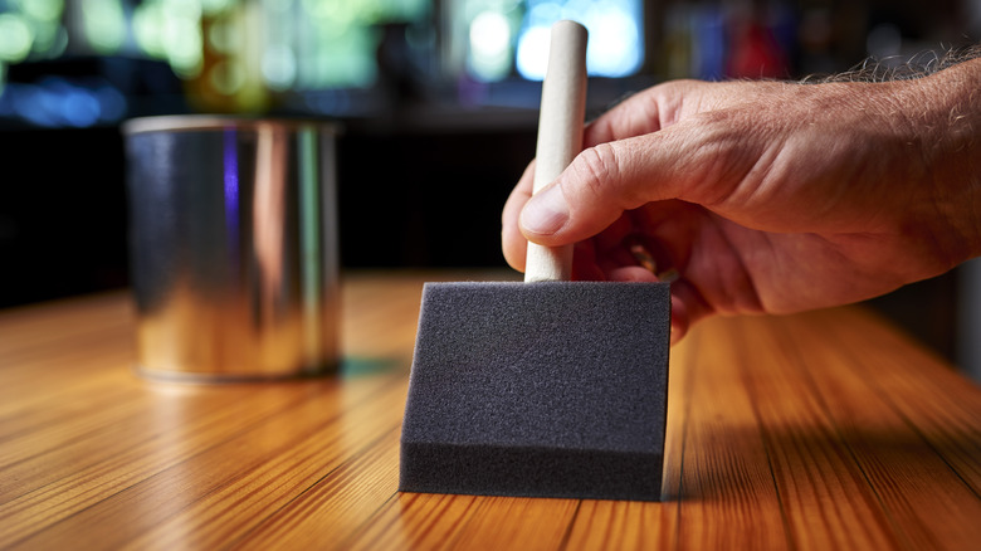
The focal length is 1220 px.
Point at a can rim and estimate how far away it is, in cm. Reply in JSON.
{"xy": [218, 122], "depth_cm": 52.6}
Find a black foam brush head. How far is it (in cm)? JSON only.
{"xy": [540, 390], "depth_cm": 38.3}
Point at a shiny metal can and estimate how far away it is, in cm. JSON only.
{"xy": [233, 247], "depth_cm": 53.3}
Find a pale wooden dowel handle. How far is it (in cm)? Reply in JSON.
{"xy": [560, 135], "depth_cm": 43.8}
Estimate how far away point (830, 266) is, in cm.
50.5
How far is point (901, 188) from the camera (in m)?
0.437
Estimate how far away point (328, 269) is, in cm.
56.9
